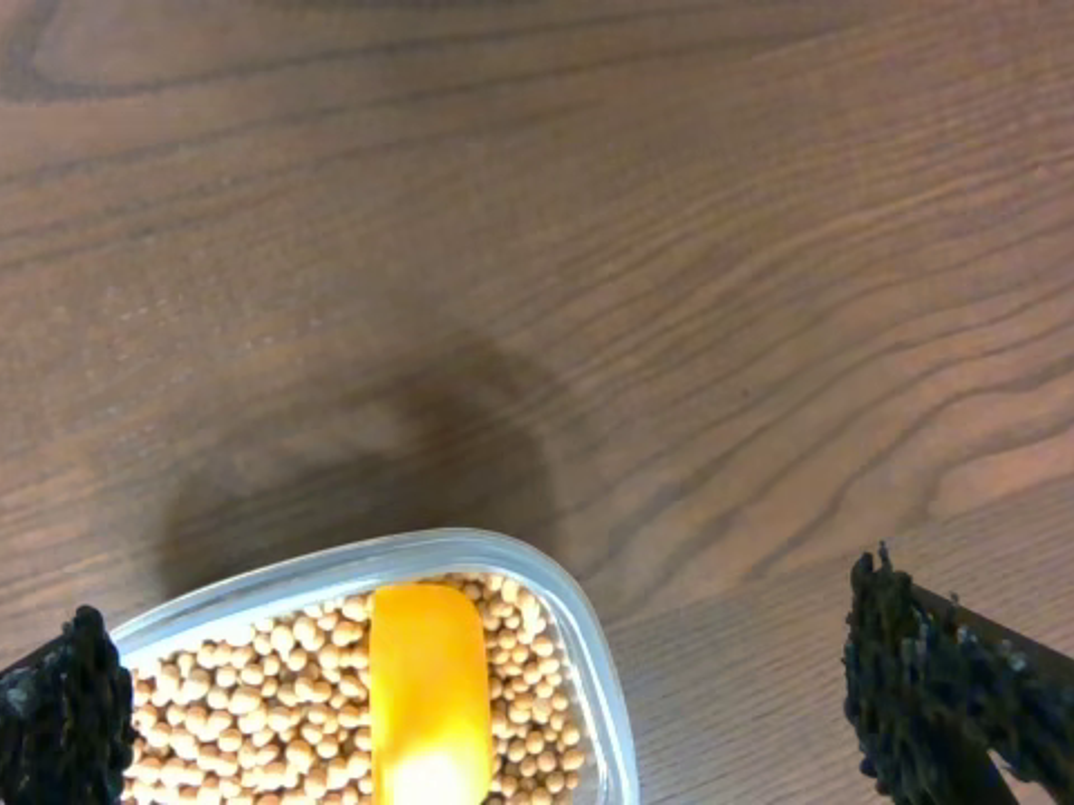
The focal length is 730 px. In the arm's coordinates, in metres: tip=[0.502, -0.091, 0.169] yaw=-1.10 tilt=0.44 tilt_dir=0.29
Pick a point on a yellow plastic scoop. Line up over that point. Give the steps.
Yellow plastic scoop: at (432, 745)
Where the gripper would land: (419, 493)
Error right in the picture ~ 0.001 m
Error up in the picture ~ -0.052 m
Picture right, in the arm's axes = (cos(yaw), sin(yaw)) = (cos(-1.10), sin(-1.10)) = (0.454, -0.891)
Picture up, in the arm's axes = (-sin(yaw), cos(yaw)) = (0.891, 0.454)
Move = error right * picture right + error up * picture up = 0.001 * (0.454, -0.891) + (-0.052) * (0.891, 0.454) = (-0.046, -0.024) m
New position = tip + move = (0.502, -0.091) + (-0.046, -0.024) = (0.456, -0.115) m
Distance to move = sqrt((-0.046)**2 + (-0.024)**2) = 0.052 m
Lined up to begin with (within 0.02 m)? 0.052 >= 0.02, so no
